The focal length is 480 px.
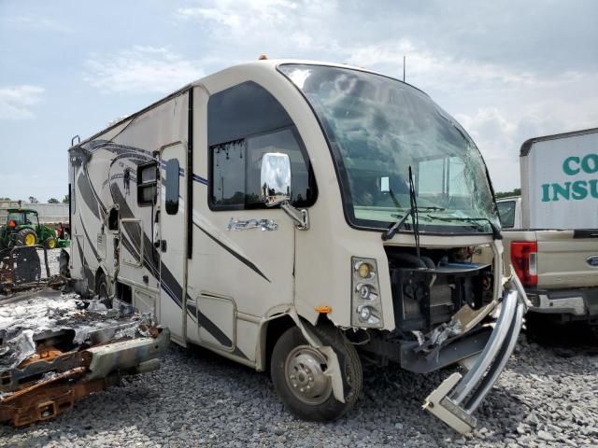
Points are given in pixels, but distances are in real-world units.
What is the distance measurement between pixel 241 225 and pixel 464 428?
2366 mm

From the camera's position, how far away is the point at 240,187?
14.2ft

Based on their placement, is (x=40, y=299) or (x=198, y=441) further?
(x=40, y=299)

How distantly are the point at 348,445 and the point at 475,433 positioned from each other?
98 centimetres

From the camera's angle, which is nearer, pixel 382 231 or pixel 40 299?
pixel 382 231

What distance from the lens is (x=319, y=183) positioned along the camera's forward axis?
11.7ft

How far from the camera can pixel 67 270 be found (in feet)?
34.1

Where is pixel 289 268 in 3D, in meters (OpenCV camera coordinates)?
(-0.08, 0.35, 3.82)

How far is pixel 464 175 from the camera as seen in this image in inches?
176

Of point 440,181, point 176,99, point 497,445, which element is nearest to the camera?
point 497,445

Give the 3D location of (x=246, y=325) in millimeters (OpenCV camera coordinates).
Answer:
(-463, 889, 4242)

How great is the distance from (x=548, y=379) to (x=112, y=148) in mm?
6184

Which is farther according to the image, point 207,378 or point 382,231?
point 207,378

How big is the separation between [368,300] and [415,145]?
1.52m

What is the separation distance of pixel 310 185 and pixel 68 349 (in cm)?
249

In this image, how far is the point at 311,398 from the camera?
377cm

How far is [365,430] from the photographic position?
3.69m

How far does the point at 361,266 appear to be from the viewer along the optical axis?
341 cm

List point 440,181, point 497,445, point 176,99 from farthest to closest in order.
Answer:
point 176,99, point 440,181, point 497,445

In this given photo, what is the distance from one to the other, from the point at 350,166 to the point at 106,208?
4655 mm

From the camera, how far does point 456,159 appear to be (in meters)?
4.48

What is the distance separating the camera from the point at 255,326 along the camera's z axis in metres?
4.13

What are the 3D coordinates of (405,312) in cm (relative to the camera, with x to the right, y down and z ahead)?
(83, 68, 375)
